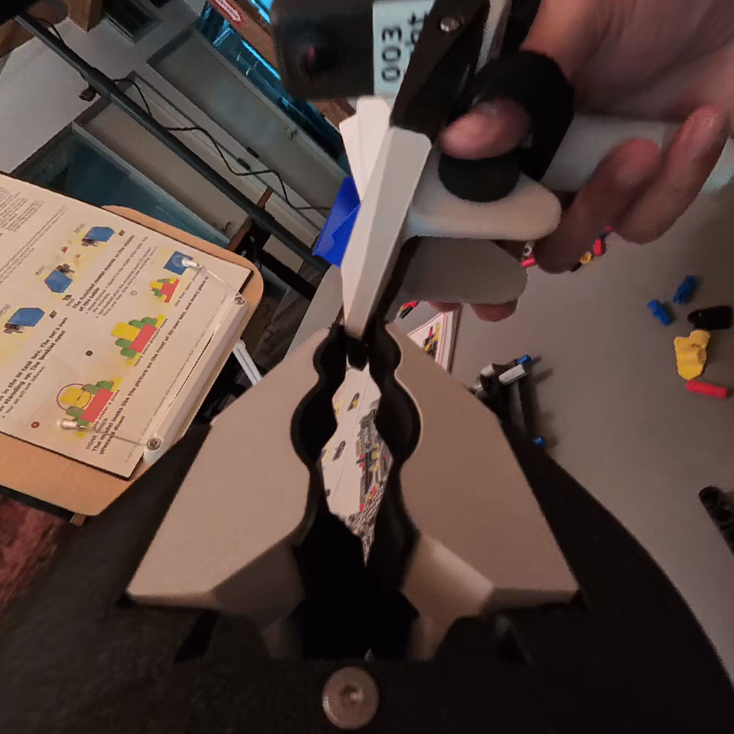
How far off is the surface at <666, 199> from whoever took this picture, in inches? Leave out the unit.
6.6
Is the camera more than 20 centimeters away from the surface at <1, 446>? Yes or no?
Yes.
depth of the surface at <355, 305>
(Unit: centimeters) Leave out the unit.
13.3
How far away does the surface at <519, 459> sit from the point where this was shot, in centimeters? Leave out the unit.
8.8
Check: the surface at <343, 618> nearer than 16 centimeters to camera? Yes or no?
No.
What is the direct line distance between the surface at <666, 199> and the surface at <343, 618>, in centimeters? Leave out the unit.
22.1
